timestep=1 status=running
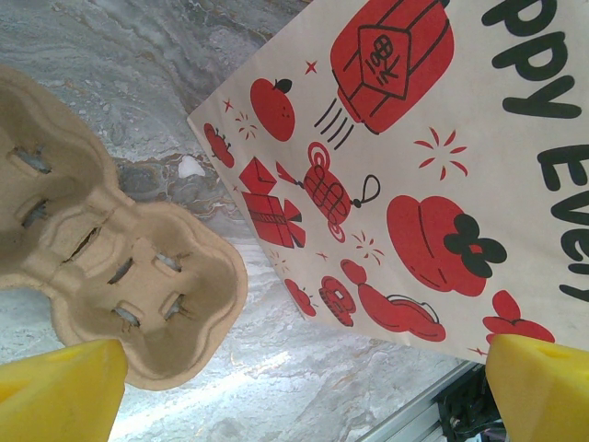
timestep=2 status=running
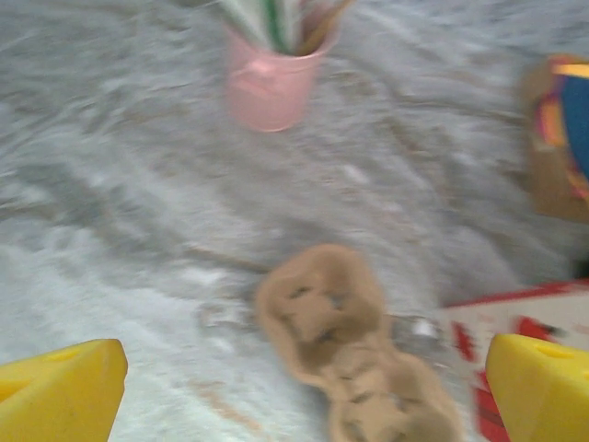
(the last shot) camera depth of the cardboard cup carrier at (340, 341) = 12.5 inches
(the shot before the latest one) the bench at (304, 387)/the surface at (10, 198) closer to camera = The surface at (10, 198)
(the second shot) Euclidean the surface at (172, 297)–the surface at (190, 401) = 3.5 inches
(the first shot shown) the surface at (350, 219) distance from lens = 8.3 inches
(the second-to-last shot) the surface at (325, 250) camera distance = 9.8 inches
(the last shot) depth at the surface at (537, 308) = 10.4 inches
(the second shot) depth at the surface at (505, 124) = 19.0 inches
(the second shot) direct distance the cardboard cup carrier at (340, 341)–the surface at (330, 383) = 1.6 inches
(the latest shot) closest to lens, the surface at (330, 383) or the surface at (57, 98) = The surface at (330, 383)
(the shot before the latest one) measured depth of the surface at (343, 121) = 6.9 inches
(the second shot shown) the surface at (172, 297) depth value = 12.7 inches
